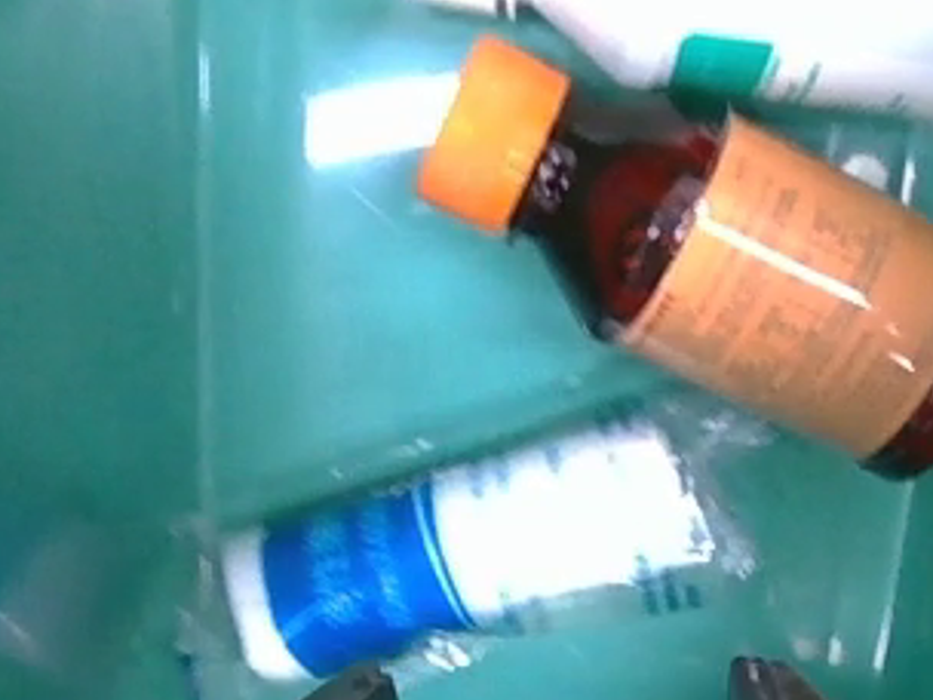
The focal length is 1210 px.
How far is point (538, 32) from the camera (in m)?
0.21
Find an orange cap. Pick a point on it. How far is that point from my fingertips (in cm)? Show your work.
Where the fingertips would meet: pixel (560, 685), depth: about 14.9 cm
Orange cap: pixel (474, 173), depth: about 18.8 cm
Ahead = object depth - fingertip depth = 18.8 - 14.9 = 3.9 cm
Right of the fingertips: about -1.5 cm
Down from the fingertips: about -7.5 cm
Straight-line distance = sqrt(ahead^2 + right^2 + down^2) = sqrt(3.9^2 + (-1.5)^2 + (-7.5)^2) = 8.6 cm
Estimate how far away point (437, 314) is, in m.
0.23
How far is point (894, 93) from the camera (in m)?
0.19
